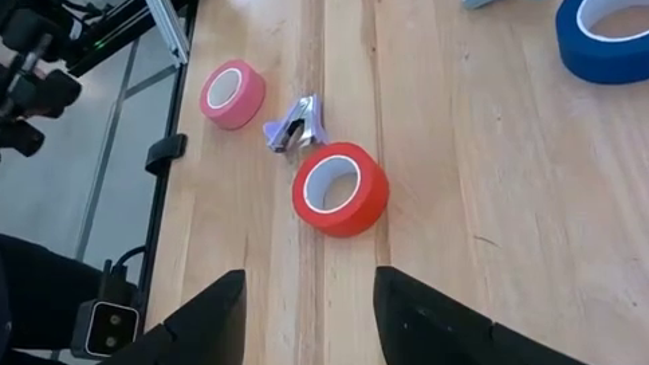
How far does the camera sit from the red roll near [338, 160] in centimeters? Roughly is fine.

29 cm

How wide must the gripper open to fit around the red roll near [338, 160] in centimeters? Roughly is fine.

6 cm

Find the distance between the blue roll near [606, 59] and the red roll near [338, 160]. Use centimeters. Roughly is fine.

15 cm

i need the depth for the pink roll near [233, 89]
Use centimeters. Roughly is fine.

40 cm

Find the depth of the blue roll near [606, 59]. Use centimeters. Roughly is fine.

21 cm

